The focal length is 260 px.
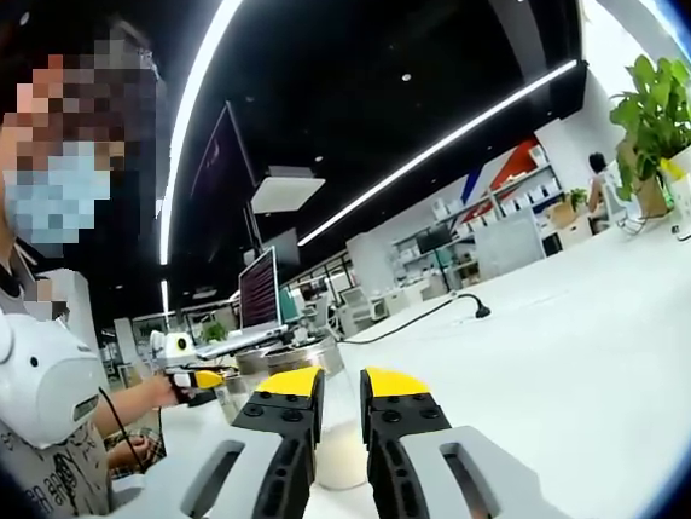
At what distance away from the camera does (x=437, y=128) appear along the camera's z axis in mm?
3528

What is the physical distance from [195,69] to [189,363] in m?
1.761

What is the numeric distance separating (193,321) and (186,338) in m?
5.556

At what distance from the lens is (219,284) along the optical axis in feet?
17.837

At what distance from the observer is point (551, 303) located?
0.340m

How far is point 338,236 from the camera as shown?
5.802 meters

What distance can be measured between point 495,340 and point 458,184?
5.495 m

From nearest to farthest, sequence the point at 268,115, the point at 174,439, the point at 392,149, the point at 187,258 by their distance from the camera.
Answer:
the point at 174,439 → the point at 268,115 → the point at 392,149 → the point at 187,258

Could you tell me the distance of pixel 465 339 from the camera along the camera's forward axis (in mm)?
403

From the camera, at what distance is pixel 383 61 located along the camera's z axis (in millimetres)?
2065

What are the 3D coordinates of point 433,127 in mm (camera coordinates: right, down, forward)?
(1400, -2086, 3494)

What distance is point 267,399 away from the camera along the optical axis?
77mm

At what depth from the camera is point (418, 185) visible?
5.185 metres

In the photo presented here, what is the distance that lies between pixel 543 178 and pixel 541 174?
0.261ft

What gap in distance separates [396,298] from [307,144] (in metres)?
2.425

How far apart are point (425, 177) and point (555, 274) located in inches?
193.03

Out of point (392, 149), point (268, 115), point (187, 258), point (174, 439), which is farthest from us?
point (187, 258)

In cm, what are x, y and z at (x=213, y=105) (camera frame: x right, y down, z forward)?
(-133.3, -154.0, 197.1)

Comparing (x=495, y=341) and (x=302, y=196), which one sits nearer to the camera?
(x=495, y=341)

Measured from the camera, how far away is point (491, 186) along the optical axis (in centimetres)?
441.8

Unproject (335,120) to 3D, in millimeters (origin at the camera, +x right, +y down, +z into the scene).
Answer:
(-125, -1729, 2838)

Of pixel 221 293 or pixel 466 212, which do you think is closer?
pixel 466 212

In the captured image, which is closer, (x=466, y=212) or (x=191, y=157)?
(x=191, y=157)
